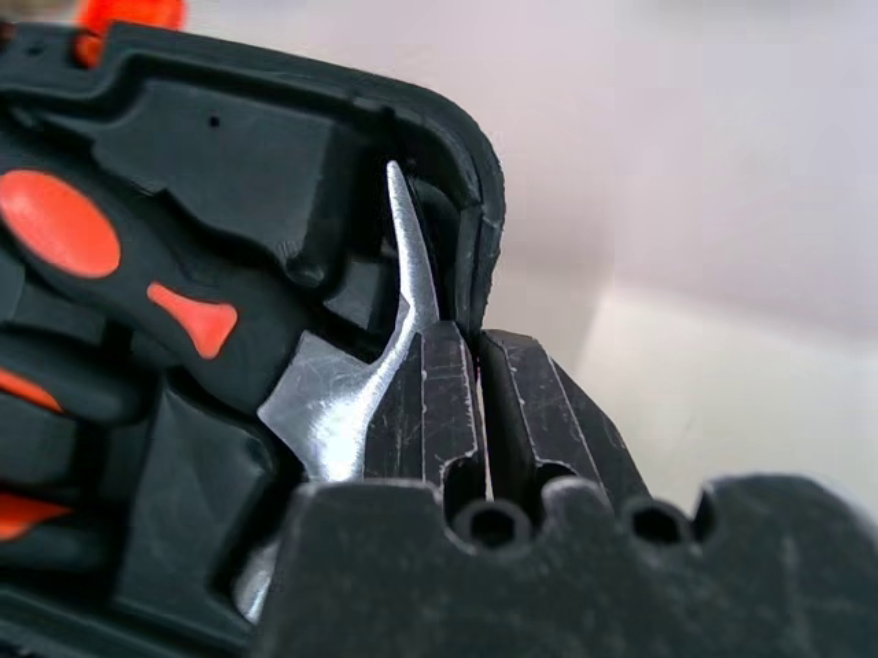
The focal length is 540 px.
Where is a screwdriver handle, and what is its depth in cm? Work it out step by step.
Location: (104, 243)
Endpoints: (101, 309), (170, 208)
Apparent size = sqrt((170 - 101)^2 + (309 - 208)^2) = 122 px
True size ≈ 2.9 cm
Distance = focal length * true size / apparent size = 540 * 2.9 / 122 = 12.8 cm
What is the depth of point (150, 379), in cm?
14.0
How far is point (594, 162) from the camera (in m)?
0.191
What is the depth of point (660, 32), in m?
0.216
